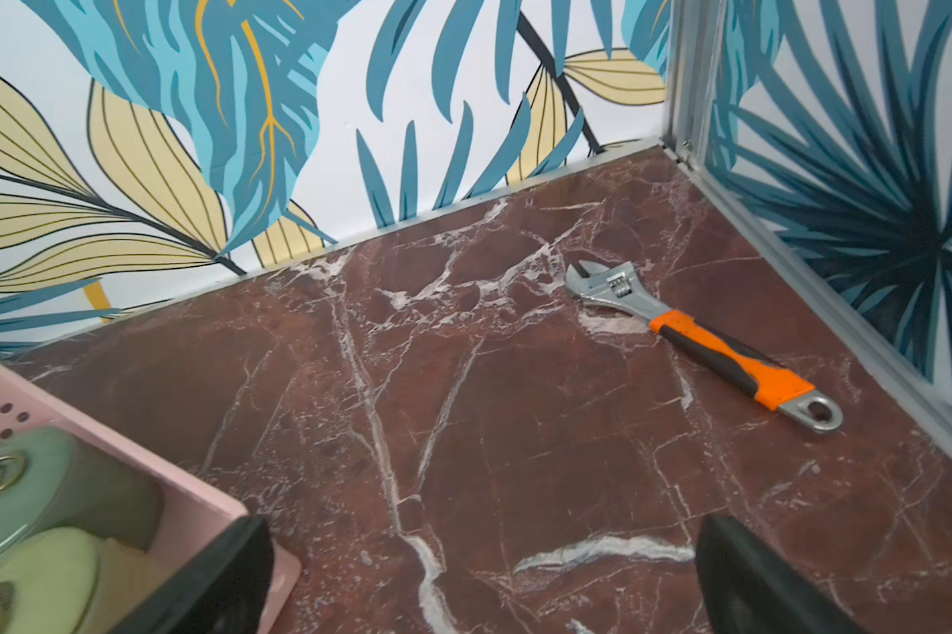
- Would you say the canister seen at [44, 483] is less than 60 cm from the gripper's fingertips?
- Yes
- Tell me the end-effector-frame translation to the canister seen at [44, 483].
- 26.1 cm left, 13.2 cm down, 12.5 cm forward
